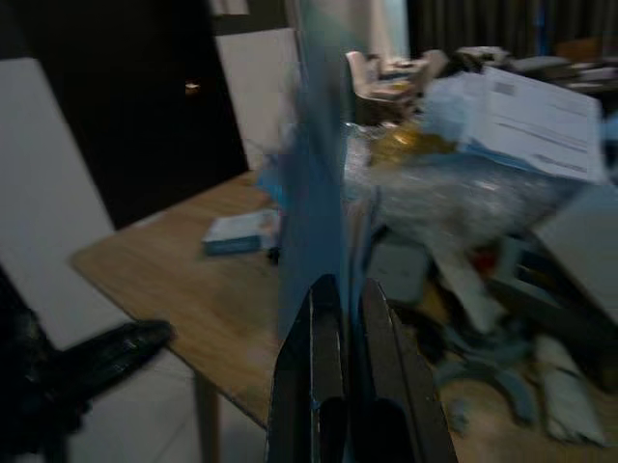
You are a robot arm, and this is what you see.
In terms of depth, which comes first from the camera: the spot at pixel <502, 344> or the spot at pixel <261, 280>? Tell me briefly. I'd say the spot at pixel <502, 344>.
Looking at this photo, what's the depth of the spot at pixel <550, 436>? Tell me briefly. I'd say 218 millimetres.
Which of these two is further from the camera: the spot at pixel <550, 303>, the spot at pixel <491, 96>? Tell me briefly. The spot at pixel <491, 96>, by depth.
What's the as-the-crow-flies distance from the spot at pixel <491, 96> to the spot at pixel <550, 303>? Tell me briefly. Close to 163 millimetres.
Give me the range from the camera to the spot at pixel <242, 312>. Tell me briefly. Estimated at 382 millimetres.
I'm wondering how far the spot at pixel <261, 280> is from the spot at pixel <502, 344>. Tell me briefly. That's roughly 251 millimetres.
